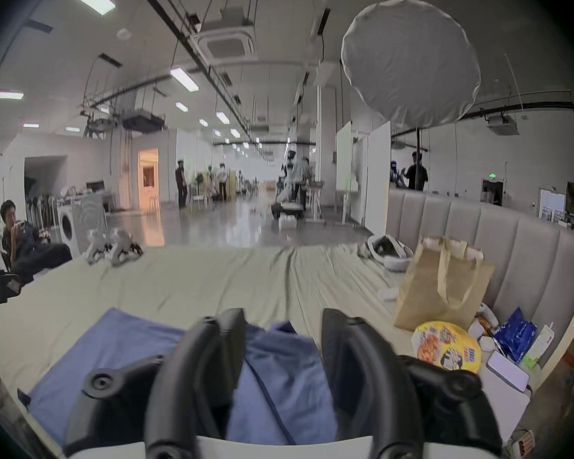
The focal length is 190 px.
So how far away from us is the surface at (359, 109) in this picture? In m, please. Roughly is fine. Leave out the unit.
Answer: 5.9
how far behind the surface at (349, 250), depth-wise, is the surface at (258, 178)? In m, please. Roughly is fine. Leave out the unit.
Answer: 6.1
Could you estimate how far the surface at (403, 316) is from the camera? In m, please. Roughly is fine. Leave out the unit.
Answer: 0.4
I'm trying to figure out if the surface at (259, 209) or the surface at (356, 249) is closer to the camera. Which?
Answer: surface at (356, 249)
Range to the surface at (166, 207)? In m, please. Roughly is fine. Leave out the unit.
Answer: 6.1
